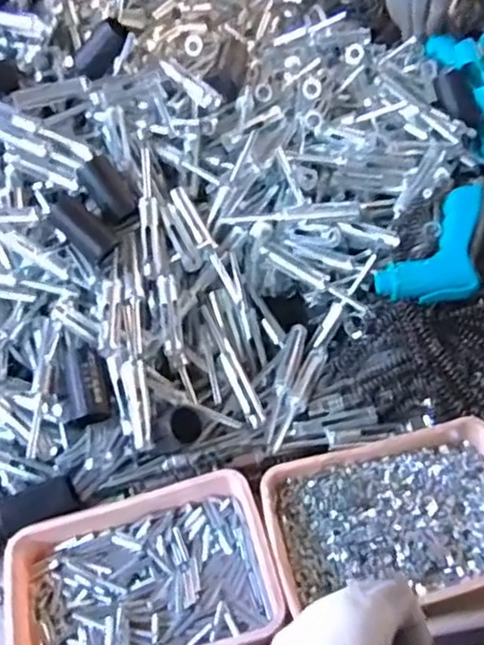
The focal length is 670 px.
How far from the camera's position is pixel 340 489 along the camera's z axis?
0.543 metres

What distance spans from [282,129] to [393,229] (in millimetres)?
162

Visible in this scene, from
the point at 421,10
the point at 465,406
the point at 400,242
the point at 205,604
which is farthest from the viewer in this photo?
the point at 421,10

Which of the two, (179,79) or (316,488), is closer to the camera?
(316,488)

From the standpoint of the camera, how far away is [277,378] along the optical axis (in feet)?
2.046

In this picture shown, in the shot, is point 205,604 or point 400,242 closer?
point 205,604

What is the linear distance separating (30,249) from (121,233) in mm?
87

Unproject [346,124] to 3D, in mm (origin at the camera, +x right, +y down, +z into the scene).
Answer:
(105, -198, 675)

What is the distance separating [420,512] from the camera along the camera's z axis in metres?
0.523

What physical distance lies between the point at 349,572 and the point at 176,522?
0.487 ft

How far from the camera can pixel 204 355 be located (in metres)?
0.631

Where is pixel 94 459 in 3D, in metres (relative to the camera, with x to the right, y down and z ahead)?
(-0.128, 0.119, 0.577)

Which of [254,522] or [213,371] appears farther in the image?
[213,371]

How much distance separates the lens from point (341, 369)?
63.5cm

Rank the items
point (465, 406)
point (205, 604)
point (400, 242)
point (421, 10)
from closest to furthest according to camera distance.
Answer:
point (205, 604) < point (465, 406) < point (400, 242) < point (421, 10)

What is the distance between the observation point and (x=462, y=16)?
102.6 centimetres

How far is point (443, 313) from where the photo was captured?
60.8 cm

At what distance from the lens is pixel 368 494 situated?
540 millimetres

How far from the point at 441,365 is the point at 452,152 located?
23.9cm

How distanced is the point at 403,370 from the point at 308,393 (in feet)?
0.291

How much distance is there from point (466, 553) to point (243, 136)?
17.54 inches

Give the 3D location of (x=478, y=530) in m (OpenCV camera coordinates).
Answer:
(0.186, 0.163, 0.510)

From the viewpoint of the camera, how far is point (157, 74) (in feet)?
2.295
